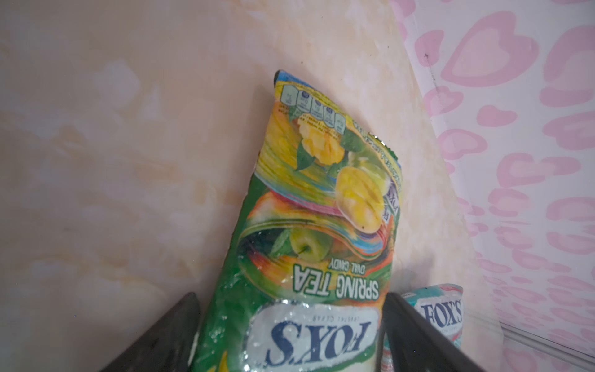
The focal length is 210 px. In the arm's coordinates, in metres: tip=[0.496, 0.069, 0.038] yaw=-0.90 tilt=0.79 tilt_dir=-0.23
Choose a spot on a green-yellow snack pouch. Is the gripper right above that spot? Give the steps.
Green-yellow snack pouch: pixel (294, 313)
Where the gripper would land: (282, 302)
Gap right in the image ≈ 0.006 m
Gap up in the image ≈ -0.006 m
Image right, in the arm's axes = (cos(yaw), sin(yaw)) = (cos(-0.90), sin(-0.90)) = (0.622, -0.783)
Image up, in the arm's axes = (-sin(yaw), cos(yaw)) = (0.783, 0.622)
Move = gap right · image right + gap up · image up = 0.006 · (0.622, -0.783) + (-0.006) · (0.783, 0.622) = (-0.001, -0.008) m
Goal = tip + move = (0.496, 0.069) + (-0.001, -0.008) = (0.495, 0.061) m
Length of the move = √((-0.001)² + (-0.008)²) = 0.008 m
Lined up (within 0.02 m)? 0.008 < 0.02, so yes
